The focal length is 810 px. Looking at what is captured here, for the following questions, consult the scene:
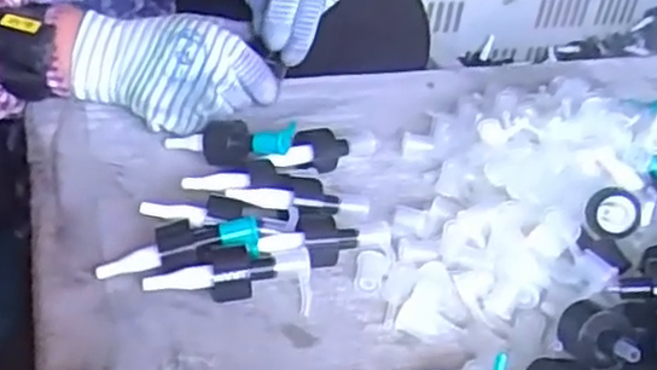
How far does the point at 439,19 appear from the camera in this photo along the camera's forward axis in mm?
1091

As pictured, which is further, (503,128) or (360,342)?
(503,128)

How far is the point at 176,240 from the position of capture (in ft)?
1.446

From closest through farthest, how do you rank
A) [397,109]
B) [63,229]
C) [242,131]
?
1. [63,229]
2. [242,131]
3. [397,109]

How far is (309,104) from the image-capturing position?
608mm

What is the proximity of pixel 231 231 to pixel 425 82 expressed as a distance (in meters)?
0.267

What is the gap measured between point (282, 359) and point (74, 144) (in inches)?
9.21

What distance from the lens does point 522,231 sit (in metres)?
0.474

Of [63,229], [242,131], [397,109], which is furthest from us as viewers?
[397,109]

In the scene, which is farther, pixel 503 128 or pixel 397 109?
pixel 397 109

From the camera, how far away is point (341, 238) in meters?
0.461

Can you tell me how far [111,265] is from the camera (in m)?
0.439

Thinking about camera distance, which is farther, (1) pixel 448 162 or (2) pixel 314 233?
(1) pixel 448 162

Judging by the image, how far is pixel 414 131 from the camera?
587mm

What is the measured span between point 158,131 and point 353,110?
14.6cm

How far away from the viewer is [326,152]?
540 millimetres

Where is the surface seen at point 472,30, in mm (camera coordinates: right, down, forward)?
(201, -214, 1128)

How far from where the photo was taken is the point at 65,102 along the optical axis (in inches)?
22.54

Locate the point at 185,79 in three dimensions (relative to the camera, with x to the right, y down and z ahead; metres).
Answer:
(-0.095, -0.070, 0.533)

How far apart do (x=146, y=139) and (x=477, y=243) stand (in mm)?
233

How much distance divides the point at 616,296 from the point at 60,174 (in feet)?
1.132

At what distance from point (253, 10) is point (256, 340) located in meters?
0.241

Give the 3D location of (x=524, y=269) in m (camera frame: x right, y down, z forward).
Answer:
(0.112, 0.048, 0.461)
